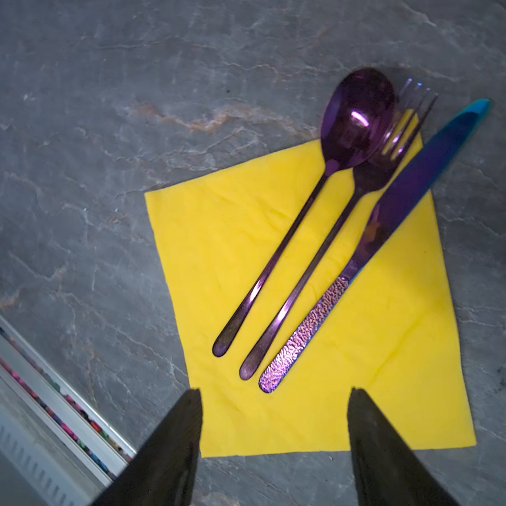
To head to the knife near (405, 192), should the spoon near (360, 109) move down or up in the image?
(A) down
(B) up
(A)
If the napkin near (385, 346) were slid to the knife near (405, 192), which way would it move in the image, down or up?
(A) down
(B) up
(B)
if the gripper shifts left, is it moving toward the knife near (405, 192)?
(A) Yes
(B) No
(B)
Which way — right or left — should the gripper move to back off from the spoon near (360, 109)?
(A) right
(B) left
(B)
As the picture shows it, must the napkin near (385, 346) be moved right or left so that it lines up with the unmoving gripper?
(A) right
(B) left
(B)
